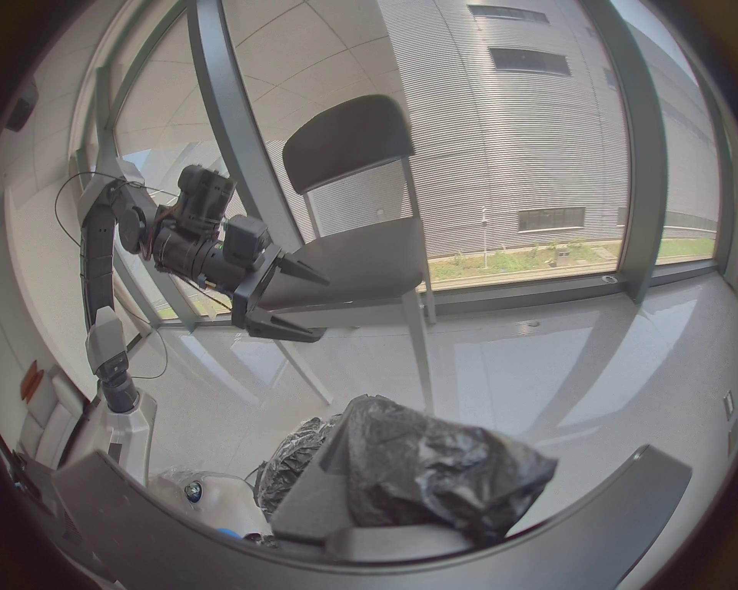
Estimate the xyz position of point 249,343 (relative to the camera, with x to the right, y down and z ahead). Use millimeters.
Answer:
(-678, 275, 1019)

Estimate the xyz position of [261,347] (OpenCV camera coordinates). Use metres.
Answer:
(-0.565, 0.275, 0.959)

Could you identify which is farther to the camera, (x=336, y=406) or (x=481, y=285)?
(x=481, y=285)

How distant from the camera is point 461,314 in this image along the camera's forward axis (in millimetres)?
760

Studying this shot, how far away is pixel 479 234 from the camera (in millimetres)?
658

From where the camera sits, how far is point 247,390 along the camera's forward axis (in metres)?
0.726

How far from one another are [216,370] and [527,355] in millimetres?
1409

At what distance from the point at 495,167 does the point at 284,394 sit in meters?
1.094

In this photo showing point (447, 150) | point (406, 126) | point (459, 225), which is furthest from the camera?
point (459, 225)

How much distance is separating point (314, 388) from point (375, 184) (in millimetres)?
659

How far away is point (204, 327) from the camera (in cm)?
138.4

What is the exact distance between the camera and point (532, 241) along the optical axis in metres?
0.606

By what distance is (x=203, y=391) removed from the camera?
77.3cm

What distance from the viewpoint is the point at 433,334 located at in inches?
28.82

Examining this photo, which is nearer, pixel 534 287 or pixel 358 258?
pixel 358 258

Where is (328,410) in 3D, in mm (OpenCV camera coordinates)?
(-124, 369, 579)

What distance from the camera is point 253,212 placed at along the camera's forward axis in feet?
2.000

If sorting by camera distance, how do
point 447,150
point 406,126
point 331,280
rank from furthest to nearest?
point 447,150, point 406,126, point 331,280

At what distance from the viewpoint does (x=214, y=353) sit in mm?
1029

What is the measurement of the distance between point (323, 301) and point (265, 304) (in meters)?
0.135

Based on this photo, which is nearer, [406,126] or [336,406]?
[406,126]

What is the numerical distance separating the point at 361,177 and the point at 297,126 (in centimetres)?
32.4

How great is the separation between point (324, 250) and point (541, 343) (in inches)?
29.02
